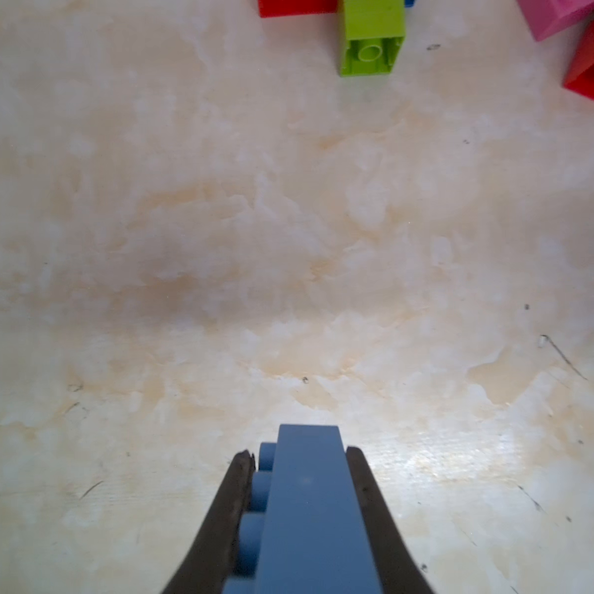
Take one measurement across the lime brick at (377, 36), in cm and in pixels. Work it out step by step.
Real size ≈ 3.5 cm
Endpoints: (341, 38), (405, 36)
Size in pixels = sqrt((405 - 341)^2 + (38 - 36)^2) = 64 px
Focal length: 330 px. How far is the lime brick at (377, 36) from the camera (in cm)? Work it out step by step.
Depth = focal length * real size / size in pixels = 330 * 3.5 / 64 = 18.0 cm
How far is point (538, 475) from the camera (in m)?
0.198
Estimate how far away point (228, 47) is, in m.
0.205
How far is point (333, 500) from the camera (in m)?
0.069
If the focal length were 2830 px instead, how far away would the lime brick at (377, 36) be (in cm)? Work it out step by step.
Depth = focal length * real size / size in pixels = 2830 * 3.5 / 64 = 154.8 cm
